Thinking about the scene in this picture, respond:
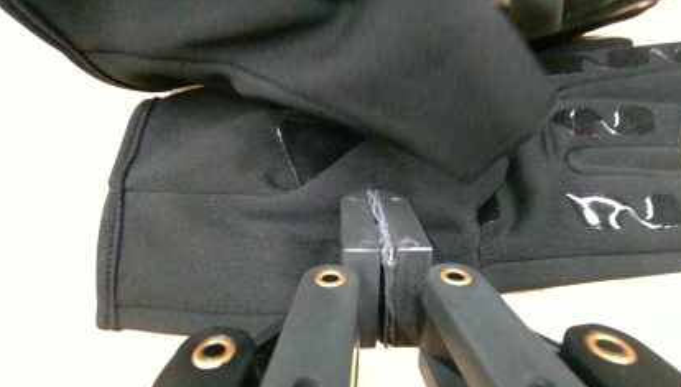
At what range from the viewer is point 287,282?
112 millimetres

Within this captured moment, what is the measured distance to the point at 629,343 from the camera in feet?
0.17

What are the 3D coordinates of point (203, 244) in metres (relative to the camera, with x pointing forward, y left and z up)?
(0.116, 0.045, -0.017)

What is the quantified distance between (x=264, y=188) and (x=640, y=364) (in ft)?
0.36

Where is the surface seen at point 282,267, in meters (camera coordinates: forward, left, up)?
(0.114, 0.019, -0.024)

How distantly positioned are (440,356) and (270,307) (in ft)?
0.19

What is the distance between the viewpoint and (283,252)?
0.12 m

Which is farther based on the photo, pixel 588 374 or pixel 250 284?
pixel 250 284

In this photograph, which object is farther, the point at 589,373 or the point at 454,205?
the point at 454,205

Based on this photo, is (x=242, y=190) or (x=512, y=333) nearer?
(x=512, y=333)

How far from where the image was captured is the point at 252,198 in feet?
0.41

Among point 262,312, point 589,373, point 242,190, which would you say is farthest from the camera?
point 242,190

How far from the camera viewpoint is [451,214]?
0.12 meters

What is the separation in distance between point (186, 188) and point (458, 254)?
9.8cm

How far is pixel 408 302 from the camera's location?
73mm

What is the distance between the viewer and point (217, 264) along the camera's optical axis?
113 mm

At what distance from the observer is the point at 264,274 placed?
4.42 inches

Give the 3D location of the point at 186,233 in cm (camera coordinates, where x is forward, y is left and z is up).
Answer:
(11.8, 5.1, -1.3)

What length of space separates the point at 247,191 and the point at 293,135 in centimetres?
3.1

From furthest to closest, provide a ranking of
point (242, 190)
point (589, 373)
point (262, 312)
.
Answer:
point (242, 190)
point (262, 312)
point (589, 373)

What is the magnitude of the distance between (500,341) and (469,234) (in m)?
0.08

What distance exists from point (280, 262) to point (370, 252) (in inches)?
2.00

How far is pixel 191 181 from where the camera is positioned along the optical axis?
128mm
